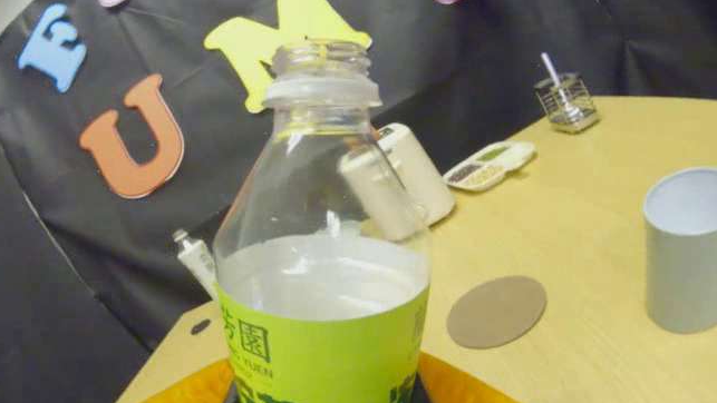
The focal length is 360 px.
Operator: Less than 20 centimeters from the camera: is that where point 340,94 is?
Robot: Yes
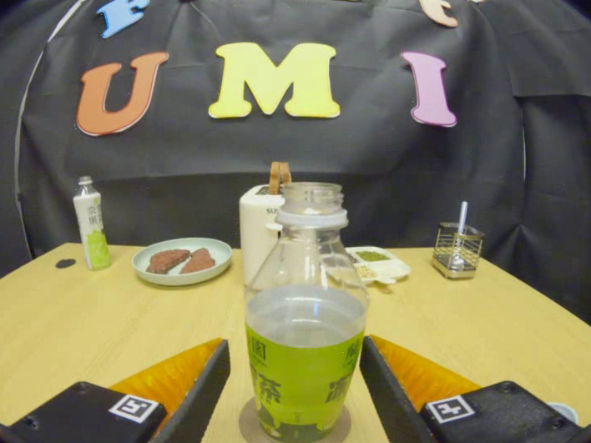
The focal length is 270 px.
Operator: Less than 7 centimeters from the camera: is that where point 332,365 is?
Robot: No
